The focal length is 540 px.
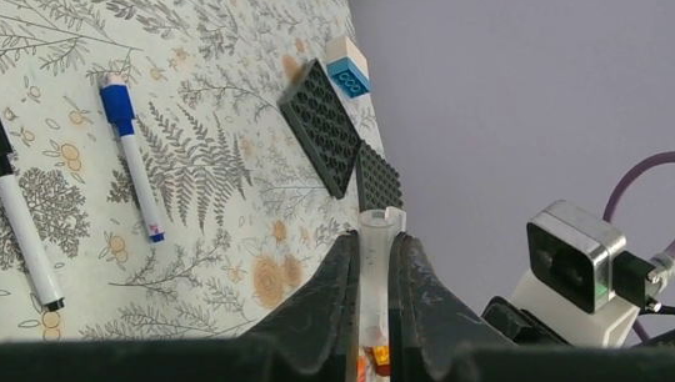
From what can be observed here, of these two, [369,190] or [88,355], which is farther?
[369,190]

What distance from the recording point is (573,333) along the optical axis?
0.248 meters

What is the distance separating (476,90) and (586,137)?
7.06 inches

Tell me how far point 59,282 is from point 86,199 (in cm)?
5.3

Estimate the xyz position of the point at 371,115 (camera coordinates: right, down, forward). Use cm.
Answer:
(5.4, -11.6, 82.1)

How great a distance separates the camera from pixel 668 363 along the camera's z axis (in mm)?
31

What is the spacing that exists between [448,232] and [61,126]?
60.1 centimetres

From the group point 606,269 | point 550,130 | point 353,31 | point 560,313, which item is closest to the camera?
point 606,269

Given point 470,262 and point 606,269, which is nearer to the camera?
point 606,269

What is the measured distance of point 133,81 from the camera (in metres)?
0.387

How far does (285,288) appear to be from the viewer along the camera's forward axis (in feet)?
1.580

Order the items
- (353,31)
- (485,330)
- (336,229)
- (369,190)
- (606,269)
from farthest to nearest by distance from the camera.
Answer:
(353,31), (369,190), (336,229), (606,269), (485,330)

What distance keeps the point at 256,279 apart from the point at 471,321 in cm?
37.8

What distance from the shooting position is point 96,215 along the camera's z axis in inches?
12.95

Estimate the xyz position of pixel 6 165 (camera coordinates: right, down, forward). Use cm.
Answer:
(-16.1, -1.3, 27.8)

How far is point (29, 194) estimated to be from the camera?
0.968 ft

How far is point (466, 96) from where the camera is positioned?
821 millimetres

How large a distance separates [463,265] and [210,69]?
1.625 ft

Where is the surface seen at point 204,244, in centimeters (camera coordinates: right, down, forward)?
(-9.6, 3.9, 40.3)

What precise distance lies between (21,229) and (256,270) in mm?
201

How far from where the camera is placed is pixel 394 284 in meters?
0.104

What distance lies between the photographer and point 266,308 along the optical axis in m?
0.448

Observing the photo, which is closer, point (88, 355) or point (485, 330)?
point (88, 355)
